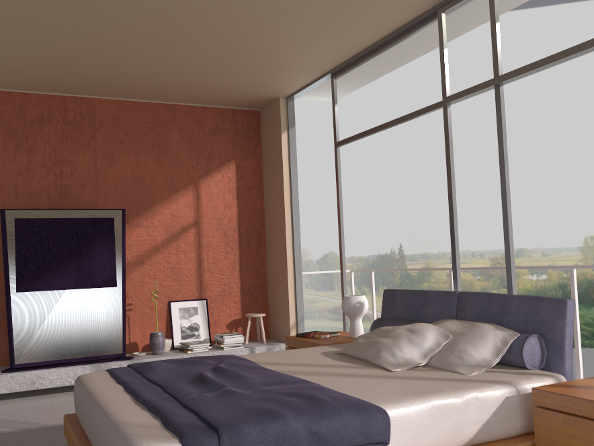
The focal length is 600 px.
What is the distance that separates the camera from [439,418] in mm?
2664

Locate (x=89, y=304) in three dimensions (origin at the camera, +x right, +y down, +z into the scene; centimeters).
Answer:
(-212, 83, 601)

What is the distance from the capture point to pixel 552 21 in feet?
74.3

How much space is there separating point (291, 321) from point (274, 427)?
4.63 meters

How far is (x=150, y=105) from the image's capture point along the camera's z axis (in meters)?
6.94

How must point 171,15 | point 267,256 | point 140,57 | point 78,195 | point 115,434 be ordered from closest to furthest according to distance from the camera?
point 115,434 < point 171,15 < point 140,57 < point 78,195 < point 267,256

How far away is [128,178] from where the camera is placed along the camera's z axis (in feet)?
22.1

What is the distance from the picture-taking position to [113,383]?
3.30m

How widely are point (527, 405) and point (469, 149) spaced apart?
21170mm

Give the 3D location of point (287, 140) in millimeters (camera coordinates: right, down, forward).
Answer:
(-109, -969, 7066)

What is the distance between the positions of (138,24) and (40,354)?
327 centimetres

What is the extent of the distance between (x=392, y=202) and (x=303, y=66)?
58.7 feet

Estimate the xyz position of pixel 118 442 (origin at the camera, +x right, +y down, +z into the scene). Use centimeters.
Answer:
(-70, 85, 229)

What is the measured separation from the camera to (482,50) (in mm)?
23122

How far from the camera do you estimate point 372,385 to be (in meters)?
2.95

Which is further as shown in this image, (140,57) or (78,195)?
(78,195)

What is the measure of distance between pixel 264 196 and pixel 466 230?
55.3ft

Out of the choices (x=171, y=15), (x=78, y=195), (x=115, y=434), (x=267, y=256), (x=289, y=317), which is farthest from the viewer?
(x=267, y=256)

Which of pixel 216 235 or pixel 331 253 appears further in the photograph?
pixel 331 253

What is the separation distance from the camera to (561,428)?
2661mm

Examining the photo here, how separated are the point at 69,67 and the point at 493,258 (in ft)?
64.4

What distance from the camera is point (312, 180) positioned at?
2426 cm

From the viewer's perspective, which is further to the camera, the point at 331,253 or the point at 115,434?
the point at 331,253
